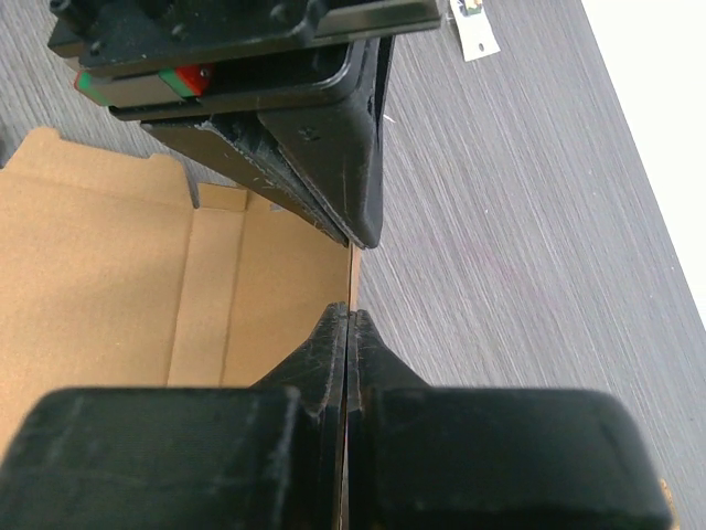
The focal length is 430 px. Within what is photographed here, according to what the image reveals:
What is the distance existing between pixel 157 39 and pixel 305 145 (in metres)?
0.032

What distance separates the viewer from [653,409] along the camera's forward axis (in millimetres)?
405

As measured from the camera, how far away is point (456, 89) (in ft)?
1.119

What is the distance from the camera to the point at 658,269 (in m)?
0.450

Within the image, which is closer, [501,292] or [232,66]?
[232,66]

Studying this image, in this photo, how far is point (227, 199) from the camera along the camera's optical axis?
8.81 inches

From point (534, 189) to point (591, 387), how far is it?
176mm

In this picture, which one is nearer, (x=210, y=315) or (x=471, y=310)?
(x=210, y=315)

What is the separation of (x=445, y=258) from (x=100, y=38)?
0.257 metres

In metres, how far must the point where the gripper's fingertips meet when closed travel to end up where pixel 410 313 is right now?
0.142

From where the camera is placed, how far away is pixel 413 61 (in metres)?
0.323

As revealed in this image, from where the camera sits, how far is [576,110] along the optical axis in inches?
16.62

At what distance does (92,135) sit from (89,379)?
0.116 metres

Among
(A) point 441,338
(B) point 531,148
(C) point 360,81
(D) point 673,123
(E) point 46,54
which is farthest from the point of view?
(D) point 673,123

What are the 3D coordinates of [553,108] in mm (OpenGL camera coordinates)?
(187, 146, -403)

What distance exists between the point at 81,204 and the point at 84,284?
0.037 m

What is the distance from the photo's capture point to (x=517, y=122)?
1.227 feet

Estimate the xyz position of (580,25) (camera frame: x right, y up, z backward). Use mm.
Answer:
(240, 252, -452)

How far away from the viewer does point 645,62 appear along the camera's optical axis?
458mm

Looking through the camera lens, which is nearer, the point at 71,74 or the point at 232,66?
the point at 232,66

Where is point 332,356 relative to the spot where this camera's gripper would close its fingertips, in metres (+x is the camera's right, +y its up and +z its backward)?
(-0.002, -0.003, 0.051)

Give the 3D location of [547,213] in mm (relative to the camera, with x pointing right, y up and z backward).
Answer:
(168, 44, -373)

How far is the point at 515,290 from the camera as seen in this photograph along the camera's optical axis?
0.338m

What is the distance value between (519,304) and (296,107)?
11.80 inches

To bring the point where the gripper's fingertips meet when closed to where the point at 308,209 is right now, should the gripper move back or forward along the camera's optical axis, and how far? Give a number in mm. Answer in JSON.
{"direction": "back", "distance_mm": 22}

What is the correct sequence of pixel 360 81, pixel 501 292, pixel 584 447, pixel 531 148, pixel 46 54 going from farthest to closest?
1. pixel 531 148
2. pixel 501 292
3. pixel 46 54
4. pixel 360 81
5. pixel 584 447

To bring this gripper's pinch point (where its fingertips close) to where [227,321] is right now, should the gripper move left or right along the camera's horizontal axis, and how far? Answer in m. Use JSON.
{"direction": "left", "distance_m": 0.060}
